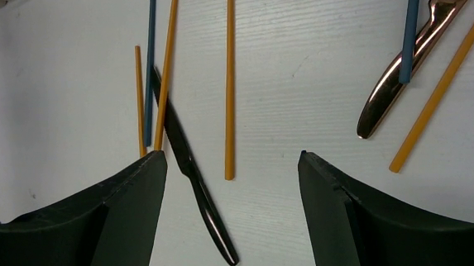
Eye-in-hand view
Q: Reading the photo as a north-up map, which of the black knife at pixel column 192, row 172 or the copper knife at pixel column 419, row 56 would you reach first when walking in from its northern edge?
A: the copper knife
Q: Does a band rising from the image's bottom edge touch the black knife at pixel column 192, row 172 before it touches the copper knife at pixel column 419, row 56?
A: yes
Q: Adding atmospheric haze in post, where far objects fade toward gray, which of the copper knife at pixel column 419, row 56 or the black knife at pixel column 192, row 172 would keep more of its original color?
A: the copper knife
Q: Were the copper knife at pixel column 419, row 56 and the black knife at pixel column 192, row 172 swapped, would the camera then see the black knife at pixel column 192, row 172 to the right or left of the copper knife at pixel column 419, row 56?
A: right
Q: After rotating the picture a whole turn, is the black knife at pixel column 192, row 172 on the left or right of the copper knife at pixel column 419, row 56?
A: left
